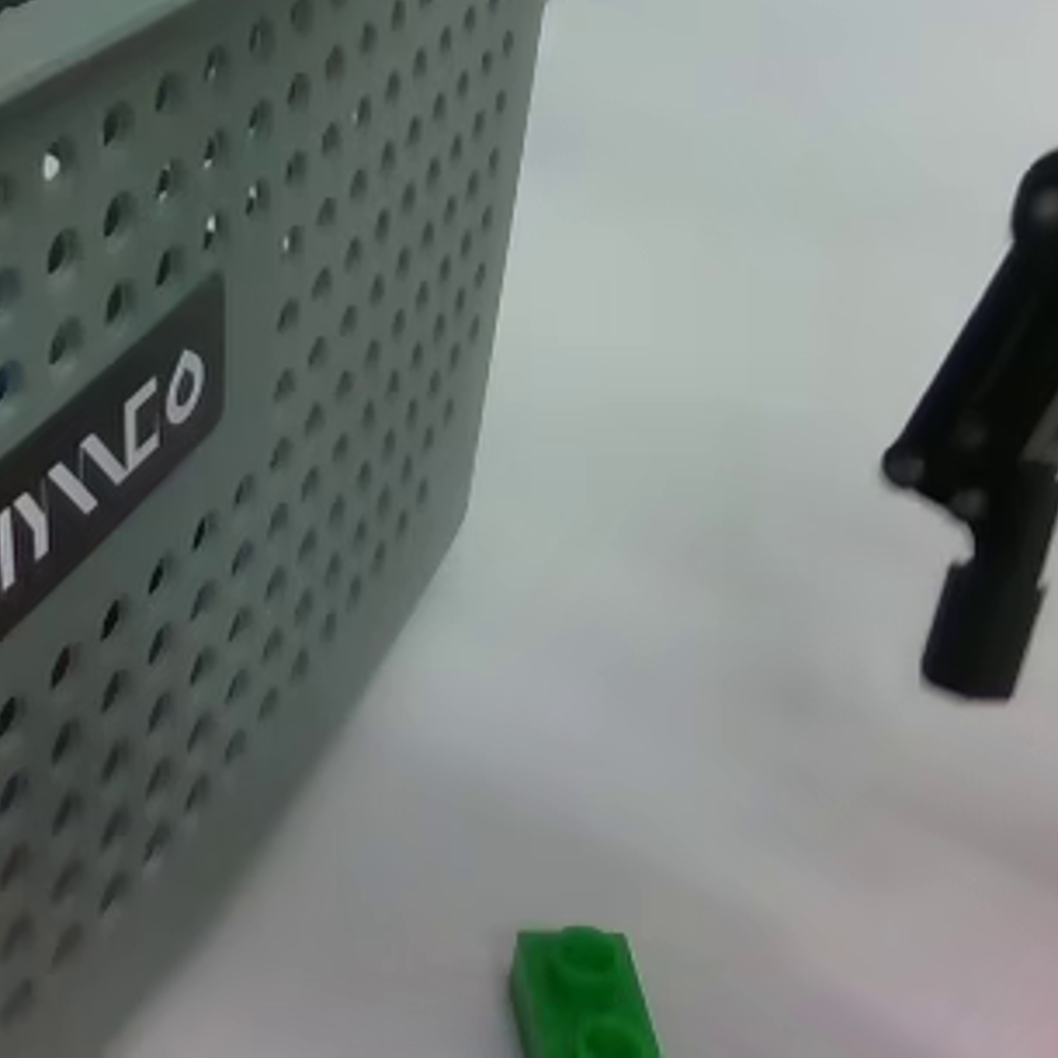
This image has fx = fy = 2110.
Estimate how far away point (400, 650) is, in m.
0.369
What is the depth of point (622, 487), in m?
0.418
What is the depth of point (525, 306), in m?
0.486
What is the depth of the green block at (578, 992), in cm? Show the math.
Actual span: about 1.7 cm
Edge pixels: (511, 992), (640, 992)
Apparent span = 640 - 511 = 129 px
Depth = focal length * actual span / apparent span = 2110 * 1.7 / 129 = 27.8 cm
